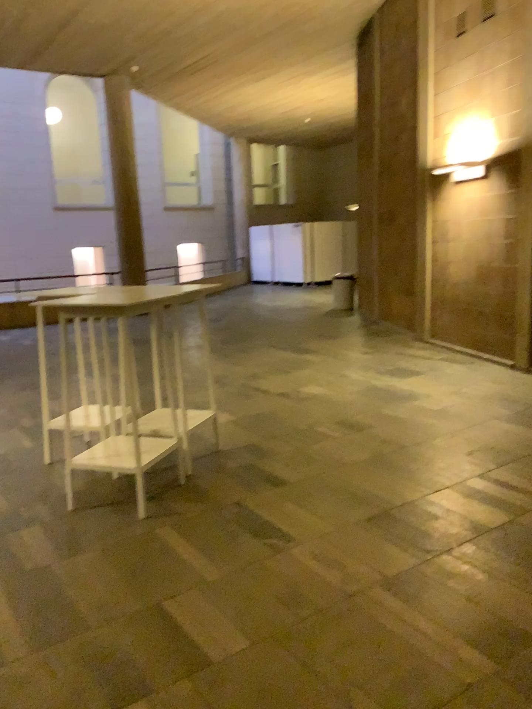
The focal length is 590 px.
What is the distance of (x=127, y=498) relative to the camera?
11.3 ft

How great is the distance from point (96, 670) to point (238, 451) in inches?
85.3

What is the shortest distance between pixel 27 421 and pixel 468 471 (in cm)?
348

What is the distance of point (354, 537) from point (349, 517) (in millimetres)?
206

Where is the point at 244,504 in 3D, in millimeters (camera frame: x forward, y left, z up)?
(3297, 118, -883)

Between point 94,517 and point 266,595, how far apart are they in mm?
1213

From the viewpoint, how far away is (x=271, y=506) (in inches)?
128

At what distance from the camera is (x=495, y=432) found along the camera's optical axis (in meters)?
4.30

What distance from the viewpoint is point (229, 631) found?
2221 mm

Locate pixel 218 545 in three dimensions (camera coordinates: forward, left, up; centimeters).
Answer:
(286, 22, -97)

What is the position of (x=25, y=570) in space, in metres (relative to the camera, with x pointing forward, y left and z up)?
(2.71, 1.10, -1.03)

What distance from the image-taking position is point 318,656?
2074 millimetres

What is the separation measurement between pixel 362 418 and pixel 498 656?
274cm

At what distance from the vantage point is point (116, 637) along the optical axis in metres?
2.21

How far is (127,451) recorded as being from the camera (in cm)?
343

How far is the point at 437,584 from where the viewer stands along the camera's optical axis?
97.0 inches

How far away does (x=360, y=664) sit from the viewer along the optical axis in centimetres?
203
